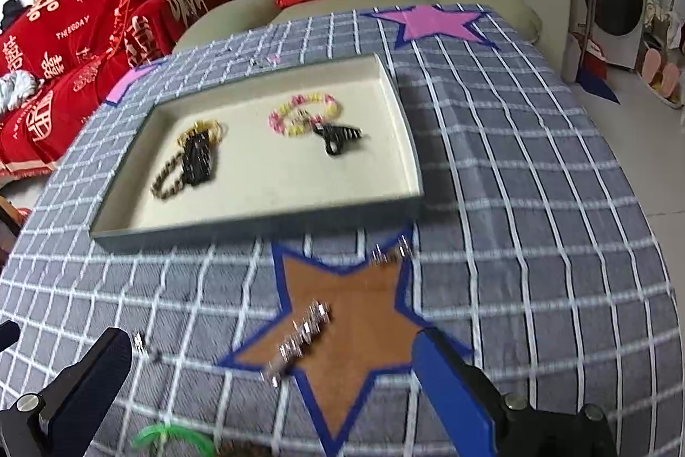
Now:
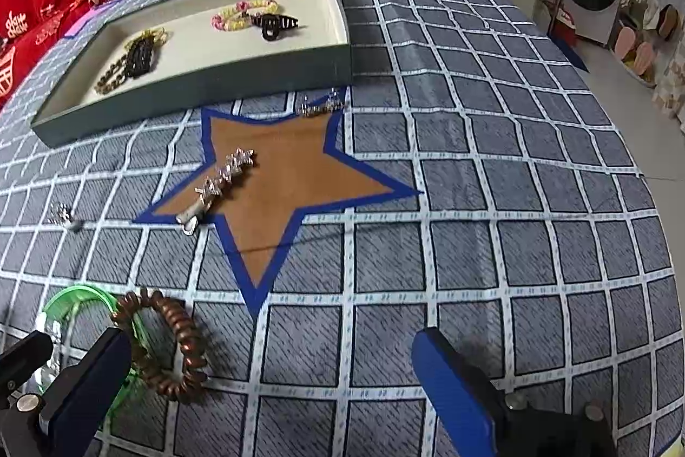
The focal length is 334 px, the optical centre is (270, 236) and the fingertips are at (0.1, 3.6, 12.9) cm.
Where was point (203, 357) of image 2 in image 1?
out of view
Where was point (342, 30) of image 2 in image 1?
[411, 163]
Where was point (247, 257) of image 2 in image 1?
[327, 414]
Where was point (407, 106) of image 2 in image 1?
[471, 252]
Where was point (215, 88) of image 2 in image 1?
[287, 227]
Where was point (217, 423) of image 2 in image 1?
out of view
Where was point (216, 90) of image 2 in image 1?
[288, 228]
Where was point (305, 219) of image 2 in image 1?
[377, 378]
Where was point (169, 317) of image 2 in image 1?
out of view
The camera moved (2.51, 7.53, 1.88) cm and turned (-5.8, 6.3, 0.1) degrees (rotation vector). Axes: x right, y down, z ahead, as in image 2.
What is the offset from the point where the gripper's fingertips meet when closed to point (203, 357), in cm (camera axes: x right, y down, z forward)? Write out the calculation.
Match in image 1: out of view, so can't triangulate
Depth: about 14.4 cm
Right of the camera: about -3.1 cm
Down from the camera: about 5.5 cm
Offset = (right, down, depth) - fingertips = (-3.1, 5.5, 14.4) - (0.1, 3.6, 12.9) = (-3.2, 1.9, 1.5) cm
Would closing now pinch that exact spot? no
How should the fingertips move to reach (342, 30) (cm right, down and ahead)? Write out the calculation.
Match in image 1: (411, 163)
Lens distortion: too large to triangulate
Depth: about 21.7 cm
Right of the camera: about 5.5 cm
Down from the camera: about -15.9 cm
Offset = (right, down, depth) - fingertips = (5.5, -15.9, 21.7) - (0.1, 3.6, 12.9) = (5.4, -19.5, 8.8) cm
Would closing now pinch that exact spot? no
